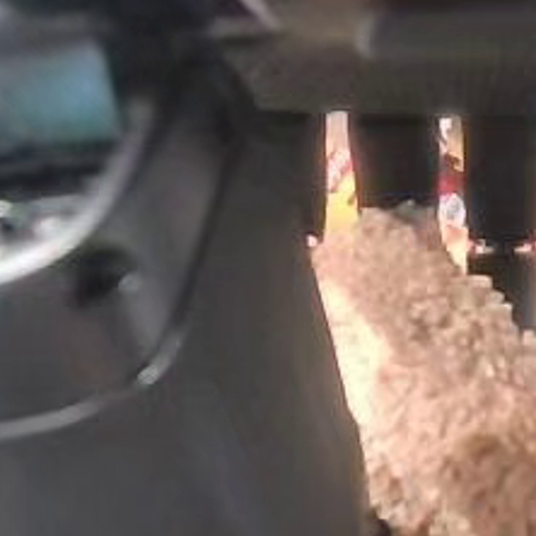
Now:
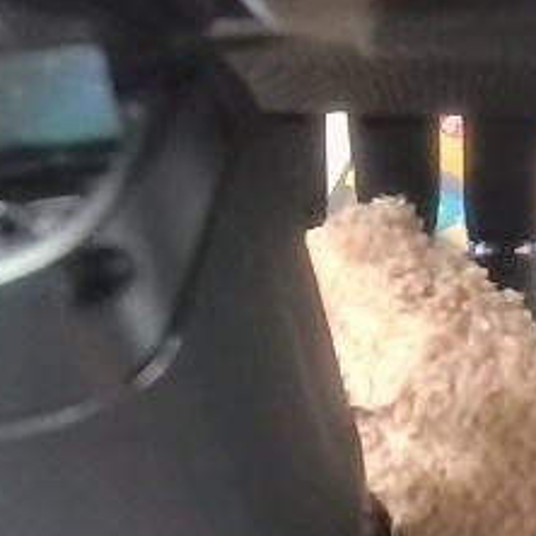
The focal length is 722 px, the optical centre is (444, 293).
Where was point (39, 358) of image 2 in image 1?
on the gripper
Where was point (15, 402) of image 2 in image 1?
on the gripper
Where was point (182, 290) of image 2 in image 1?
on the gripper
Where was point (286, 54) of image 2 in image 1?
on the gripper
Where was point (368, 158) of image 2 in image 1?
on the gripper
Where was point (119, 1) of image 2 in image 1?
on the gripper
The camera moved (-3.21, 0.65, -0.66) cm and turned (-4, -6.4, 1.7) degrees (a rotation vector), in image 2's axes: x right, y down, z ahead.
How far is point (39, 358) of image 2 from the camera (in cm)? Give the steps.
In image 1: it moves with the camera, so can't triangulate
Depth by eye ≈ 4.9 cm
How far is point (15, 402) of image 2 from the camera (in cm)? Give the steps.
In image 1: it moves with the camera, so can't triangulate
Depth by eye ≈ 5.0 cm
